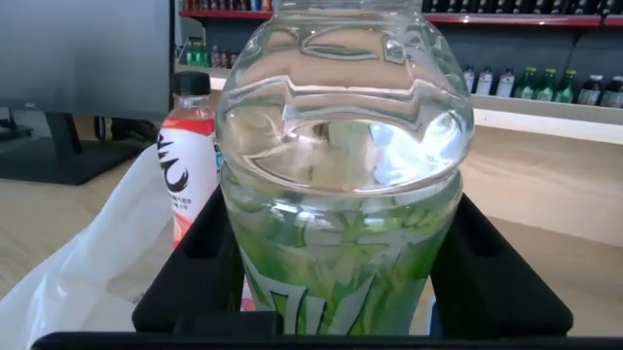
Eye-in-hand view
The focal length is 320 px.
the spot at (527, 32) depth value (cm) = 144.4
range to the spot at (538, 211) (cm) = 44.8
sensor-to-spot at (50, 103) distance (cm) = 56.1
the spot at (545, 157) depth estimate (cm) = 42.2
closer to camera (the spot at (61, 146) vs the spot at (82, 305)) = spot at (82, 305)
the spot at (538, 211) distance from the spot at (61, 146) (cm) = 82.5
